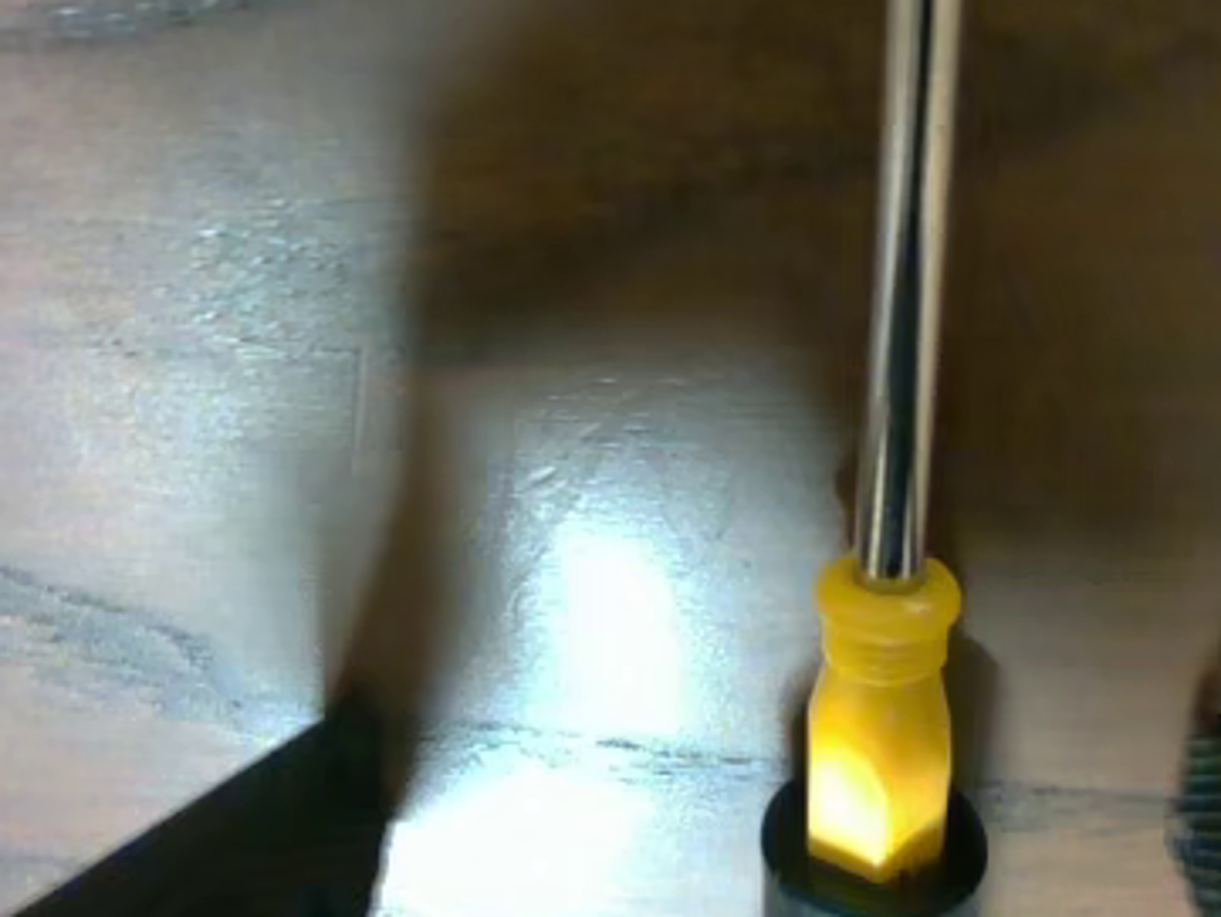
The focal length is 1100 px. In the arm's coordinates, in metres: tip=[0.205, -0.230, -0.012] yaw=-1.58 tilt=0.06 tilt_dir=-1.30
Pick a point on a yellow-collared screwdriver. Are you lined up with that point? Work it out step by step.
Yellow-collared screwdriver: at (887, 593)
Going straight down, the gripper lands at: (772, 807)
Gap right in the picture ≈ 0.008 m
Gap up in the picture ≈ 0.027 m
Picture right, in the arm's axes = (cos(yaw), sin(yaw)) = (cos(-1.58), sin(-1.58)) = (-0.009, -1.000)
Picture up, in the arm's axes = (-sin(yaw), cos(yaw)) = (1.000, -0.009)
Move = gap right × picture right + gap up × picture up = 0.008 × (-0.009, -1.000) + 0.027 × (1.000, -0.009) = (0.027, -0.008) m
Goal = tip + move = (0.205, -0.230) + (0.027, -0.008) = (0.232, -0.238) m
Length of the move = √(0.027² + (-0.008)²) = 0.028 m
Lined up (within 0.02 m)? 0.028 ≥ 0.02, so no
